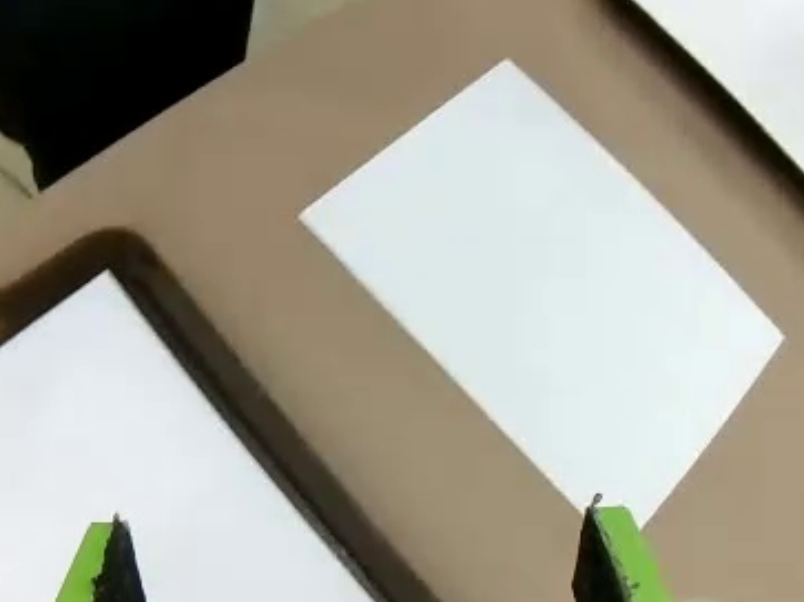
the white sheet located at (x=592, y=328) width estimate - 30.0 cm
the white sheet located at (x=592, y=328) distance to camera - 52.1 cm
